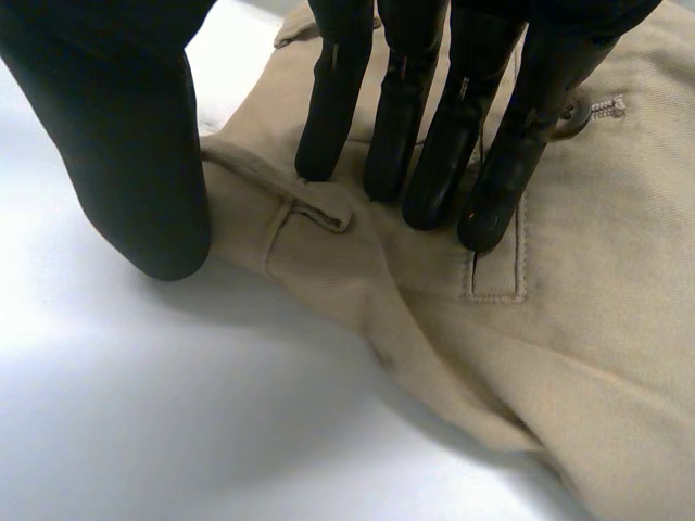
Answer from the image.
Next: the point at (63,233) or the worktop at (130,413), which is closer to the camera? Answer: The worktop at (130,413)
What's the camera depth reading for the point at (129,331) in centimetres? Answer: 22.4 cm
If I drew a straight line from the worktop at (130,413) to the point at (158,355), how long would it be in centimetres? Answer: 2.9 cm
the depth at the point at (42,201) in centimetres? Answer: 25.6 cm
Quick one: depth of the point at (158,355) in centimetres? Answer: 22.0 cm
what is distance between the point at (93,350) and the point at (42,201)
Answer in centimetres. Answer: 10.5 cm
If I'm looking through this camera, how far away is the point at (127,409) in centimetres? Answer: 20.7 cm
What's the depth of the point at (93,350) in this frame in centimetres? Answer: 21.8 cm
